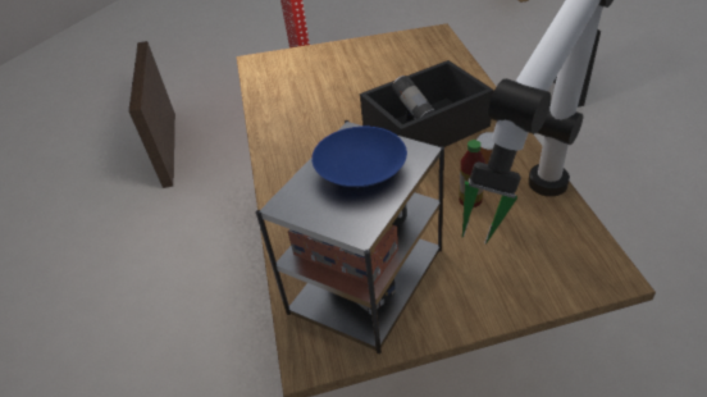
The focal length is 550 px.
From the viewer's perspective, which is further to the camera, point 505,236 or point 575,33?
point 505,236

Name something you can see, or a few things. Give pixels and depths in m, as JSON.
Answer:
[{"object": "can", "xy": [411, 96], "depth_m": 1.433}, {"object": "bowl", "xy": [359, 156], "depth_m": 1.020}]

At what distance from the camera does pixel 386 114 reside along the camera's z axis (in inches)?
55.54

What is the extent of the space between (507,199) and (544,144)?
33.0 centimetres

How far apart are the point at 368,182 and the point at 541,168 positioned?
0.54 m

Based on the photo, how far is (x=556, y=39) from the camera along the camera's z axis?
0.94 m

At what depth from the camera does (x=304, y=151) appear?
1525 mm

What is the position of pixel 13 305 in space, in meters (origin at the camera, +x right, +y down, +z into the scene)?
(-1.235, 0.393, 2.178)

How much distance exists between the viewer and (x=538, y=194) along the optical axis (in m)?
1.31

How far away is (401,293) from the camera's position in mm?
1122

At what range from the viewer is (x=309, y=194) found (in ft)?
3.16

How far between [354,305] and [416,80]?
2.373 ft

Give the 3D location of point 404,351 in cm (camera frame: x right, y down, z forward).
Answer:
(9.7, 29.0, 104.2)

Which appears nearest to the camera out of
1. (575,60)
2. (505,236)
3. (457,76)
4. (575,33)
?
(575,33)

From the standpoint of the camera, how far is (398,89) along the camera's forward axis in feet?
4.77

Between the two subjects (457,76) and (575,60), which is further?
(457,76)

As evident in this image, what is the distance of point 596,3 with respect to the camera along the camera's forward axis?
0.99 m

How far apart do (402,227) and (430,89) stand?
0.66 m
